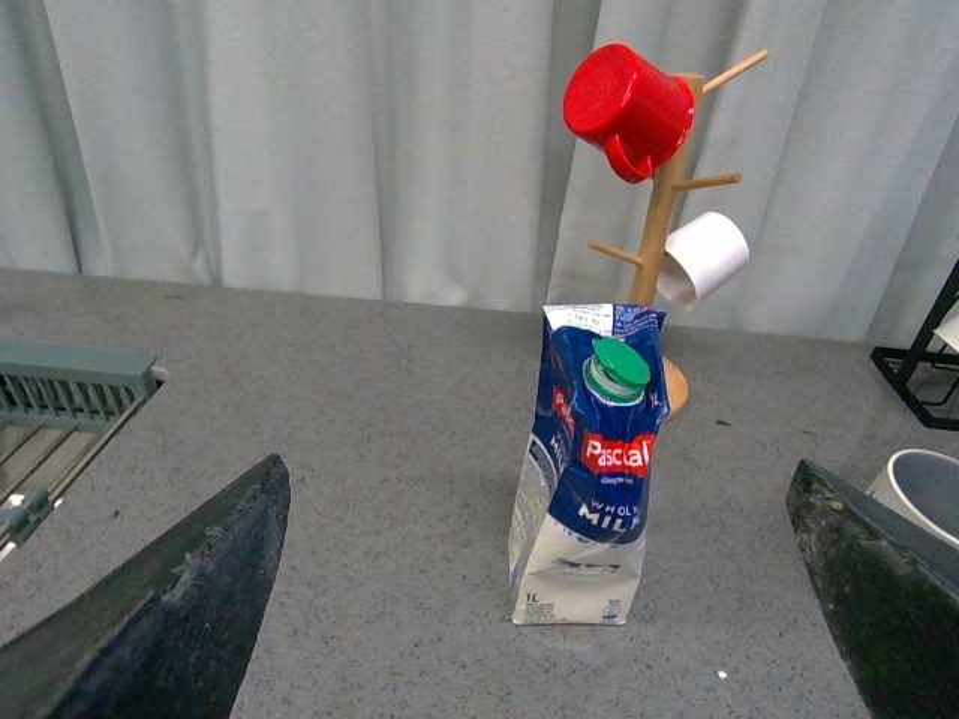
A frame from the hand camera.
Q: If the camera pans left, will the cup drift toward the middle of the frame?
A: no
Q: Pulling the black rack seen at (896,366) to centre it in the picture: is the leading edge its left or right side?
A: left
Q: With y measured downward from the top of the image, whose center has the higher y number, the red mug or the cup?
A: the cup
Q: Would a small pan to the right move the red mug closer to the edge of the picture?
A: no
